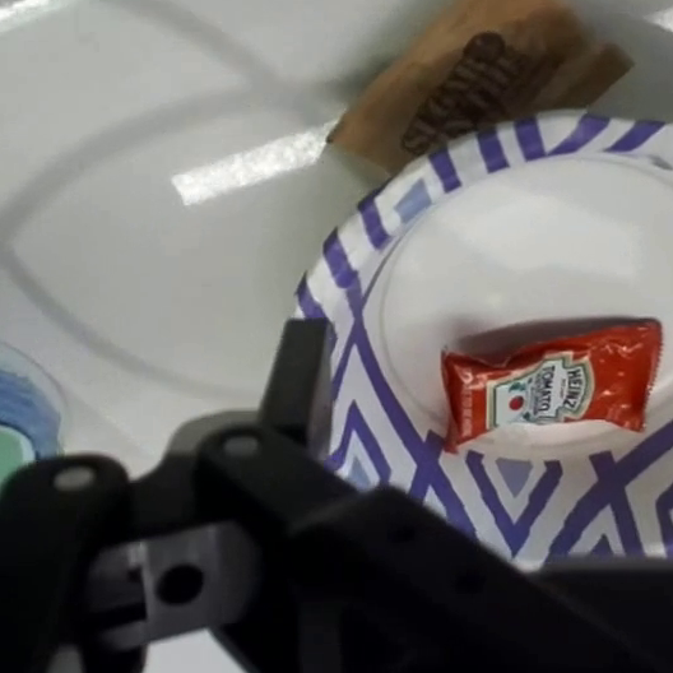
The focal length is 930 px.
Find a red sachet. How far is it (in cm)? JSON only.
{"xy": [566, 380], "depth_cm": 28.6}
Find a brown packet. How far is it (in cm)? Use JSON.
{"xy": [504, 61], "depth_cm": 22.3}
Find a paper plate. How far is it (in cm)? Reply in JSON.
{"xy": [578, 217], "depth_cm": 26.0}
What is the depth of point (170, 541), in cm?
11.0
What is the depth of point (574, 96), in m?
0.230
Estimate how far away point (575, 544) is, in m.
0.288
